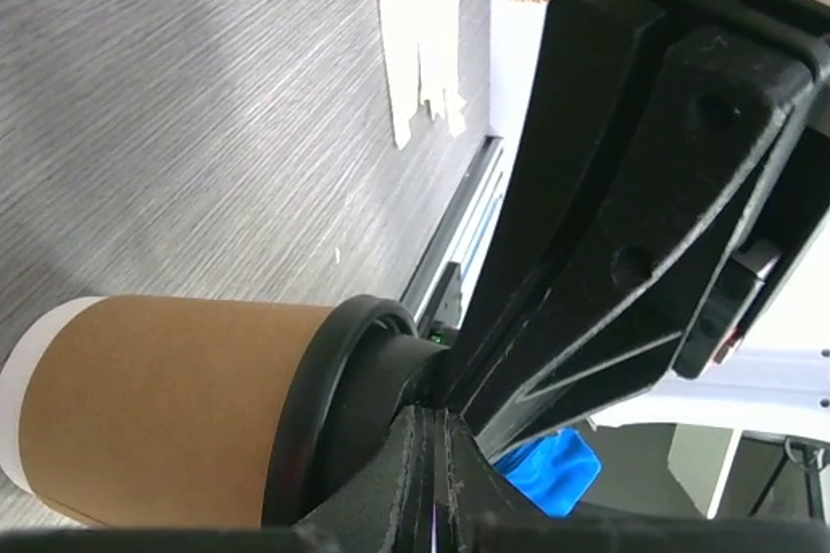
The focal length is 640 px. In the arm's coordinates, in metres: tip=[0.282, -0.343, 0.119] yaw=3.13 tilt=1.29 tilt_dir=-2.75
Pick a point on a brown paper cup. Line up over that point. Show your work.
Brown paper cup: at (136, 411)
Where the gripper would land: (58, 350)
Error right in the image ≈ -0.022 m, after correcting for the viewing angle (in raw pixels, the point is right of the landing spot)
Error up in the image ≈ 0.003 m
Image right, in the arm's axes = (cos(yaw), sin(yaw)) = (cos(3.13), sin(3.13)) = (-1.000, 0.012)
Image up, in the arm's axes = (-sin(yaw), cos(yaw)) = (-0.012, -1.000)
Move = error right × image right + error up × image up = -0.022 × (-1.000, 0.012) + 0.003 × (-0.012, -1.000) = (0.022, -0.003) m
New position = tip + move = (0.282, -0.343) + (0.022, -0.003) = (0.304, -0.346) m
Length of the move = √(0.022² + (-0.003)²) = 0.022 m
Lined up already (within 0.02 m)? 0.022 ≥ 0.02, so no
